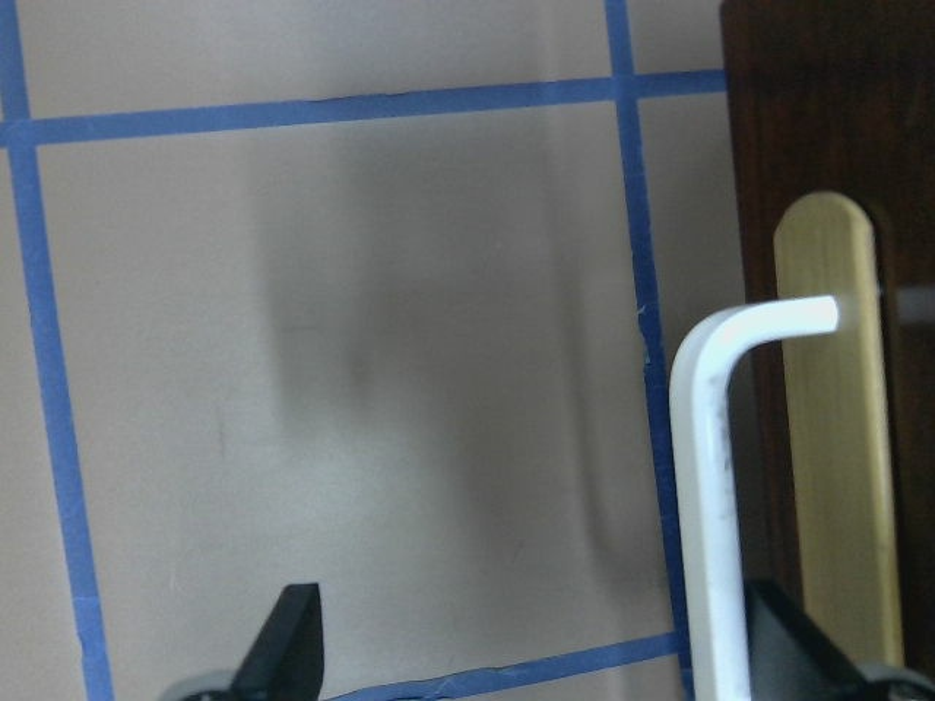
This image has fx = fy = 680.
the white hook at x=707, y=438 camera depth:
164 mm
the brass pull plate at x=833, y=438 camera depth:
173 mm
fingertip-to-brass pull plate at x=833, y=438 lateral offset:
80 mm to the right
planar gripper move to the white hook at x=707, y=438:
45 mm to the right, 36 mm up
